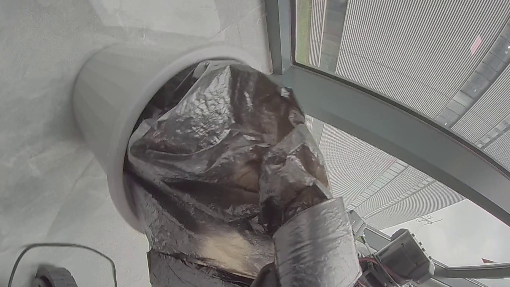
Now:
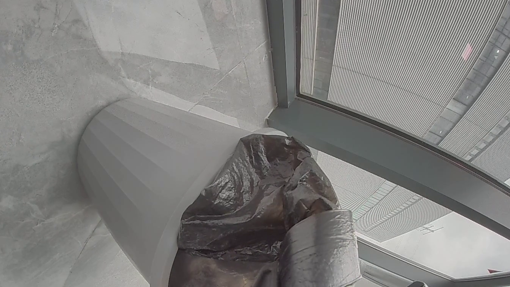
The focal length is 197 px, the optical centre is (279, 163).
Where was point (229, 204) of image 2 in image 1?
moved
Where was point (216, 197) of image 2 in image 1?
moved
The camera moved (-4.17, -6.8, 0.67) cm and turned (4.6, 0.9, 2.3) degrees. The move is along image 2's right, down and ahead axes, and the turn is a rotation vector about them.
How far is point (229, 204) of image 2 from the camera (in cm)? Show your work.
In image 1: it moved, so can't triangulate
Estimated depth ≈ 11.9 cm
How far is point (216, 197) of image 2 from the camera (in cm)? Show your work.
In image 1: it moved, so can't triangulate
Estimated depth ≈ 11.7 cm
